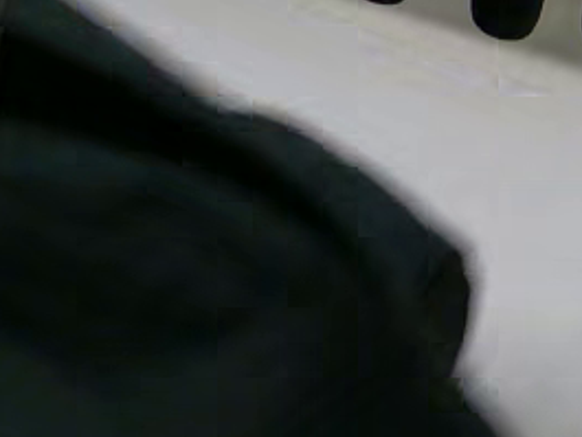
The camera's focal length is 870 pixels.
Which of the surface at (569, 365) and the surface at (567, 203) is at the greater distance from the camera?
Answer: surface at (567, 203)
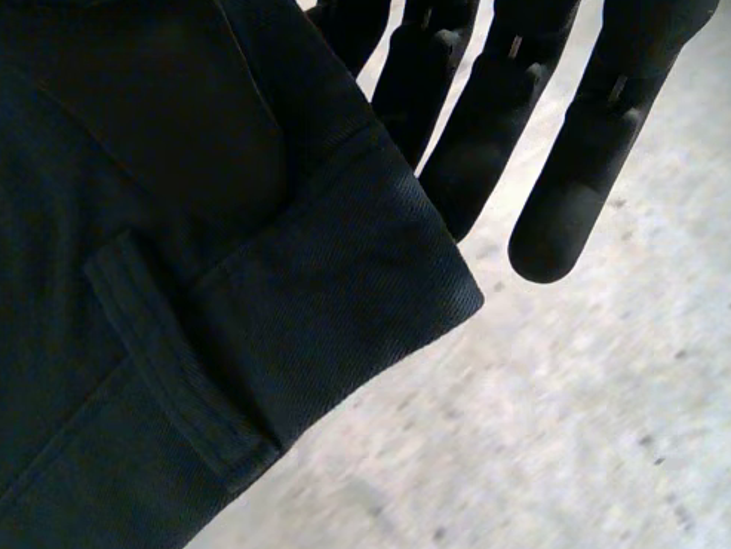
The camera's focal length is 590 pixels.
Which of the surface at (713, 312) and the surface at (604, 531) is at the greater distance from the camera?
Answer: surface at (713, 312)
